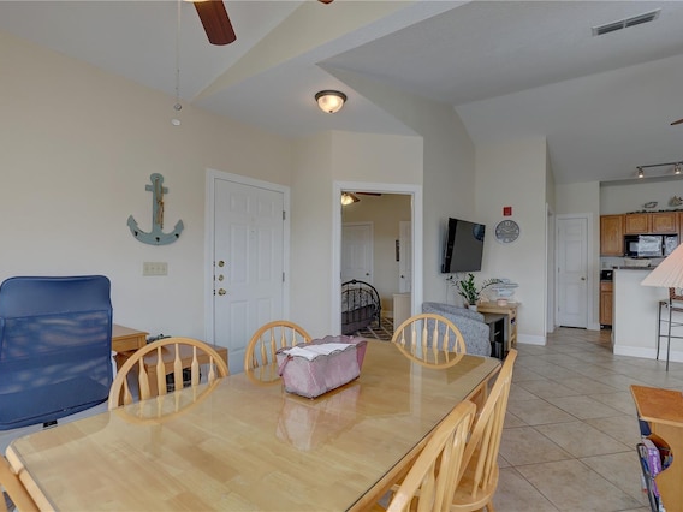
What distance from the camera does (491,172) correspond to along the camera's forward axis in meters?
5.55

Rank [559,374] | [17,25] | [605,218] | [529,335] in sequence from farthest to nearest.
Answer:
1. [605,218]
2. [529,335]
3. [559,374]
4. [17,25]

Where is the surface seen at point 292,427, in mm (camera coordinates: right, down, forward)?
(-144, 514, 1132)

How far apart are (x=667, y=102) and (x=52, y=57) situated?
611 cm

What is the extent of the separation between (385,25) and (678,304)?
14.9 ft

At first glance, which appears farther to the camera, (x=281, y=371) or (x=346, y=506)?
(x=281, y=371)

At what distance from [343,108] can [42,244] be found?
251 cm

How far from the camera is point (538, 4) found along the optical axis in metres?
2.52

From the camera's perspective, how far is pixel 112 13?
2.42 m

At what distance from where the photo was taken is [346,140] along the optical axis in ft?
12.9

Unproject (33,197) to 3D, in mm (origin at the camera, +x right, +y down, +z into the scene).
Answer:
(-1973, -374, 2490)

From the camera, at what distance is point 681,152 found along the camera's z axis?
5246mm

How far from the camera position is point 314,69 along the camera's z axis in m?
2.74

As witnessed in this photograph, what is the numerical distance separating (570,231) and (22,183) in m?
7.38

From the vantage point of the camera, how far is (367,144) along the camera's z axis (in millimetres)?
3986

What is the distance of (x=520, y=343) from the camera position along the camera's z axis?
5.28 meters

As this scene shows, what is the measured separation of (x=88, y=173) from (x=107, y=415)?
7.01 ft

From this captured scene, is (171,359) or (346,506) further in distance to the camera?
(171,359)

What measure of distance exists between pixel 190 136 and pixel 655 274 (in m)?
3.43

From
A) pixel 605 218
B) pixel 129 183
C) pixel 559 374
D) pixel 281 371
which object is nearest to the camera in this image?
pixel 281 371

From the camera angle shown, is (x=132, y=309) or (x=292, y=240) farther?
(x=292, y=240)

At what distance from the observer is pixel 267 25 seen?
2.69 meters

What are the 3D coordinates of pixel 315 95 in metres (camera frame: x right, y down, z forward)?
(-0.21, -1.34, 3.14)
